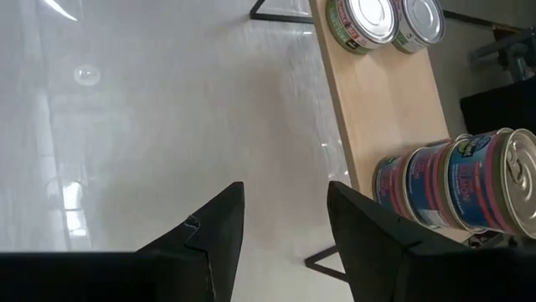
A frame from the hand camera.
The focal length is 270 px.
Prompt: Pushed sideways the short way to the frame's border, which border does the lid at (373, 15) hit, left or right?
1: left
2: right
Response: 2

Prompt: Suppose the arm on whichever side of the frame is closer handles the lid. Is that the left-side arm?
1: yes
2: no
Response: 2

